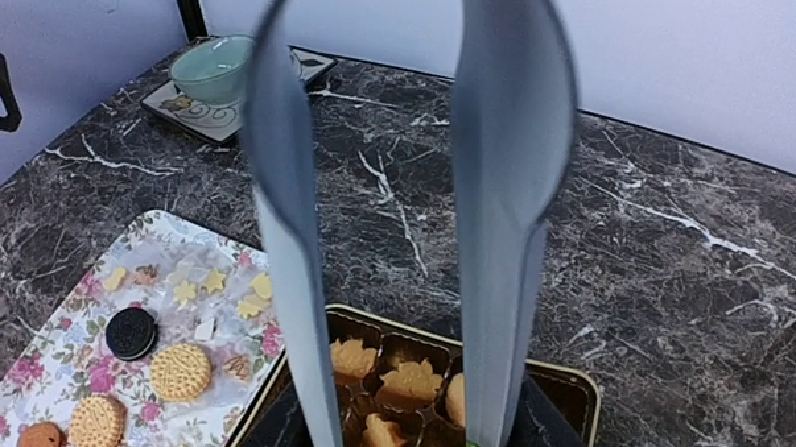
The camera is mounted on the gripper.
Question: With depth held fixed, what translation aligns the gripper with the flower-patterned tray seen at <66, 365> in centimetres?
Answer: Move 28.8 cm left and 18.1 cm down.

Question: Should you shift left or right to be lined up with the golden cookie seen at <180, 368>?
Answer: The golden cookie seen at <180, 368>? left.

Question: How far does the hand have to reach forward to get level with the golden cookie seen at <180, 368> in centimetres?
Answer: Still 12.1 cm.

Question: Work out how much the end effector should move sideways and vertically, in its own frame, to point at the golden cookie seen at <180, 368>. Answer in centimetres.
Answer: The gripper should go 16.4 cm left and 15.8 cm down.

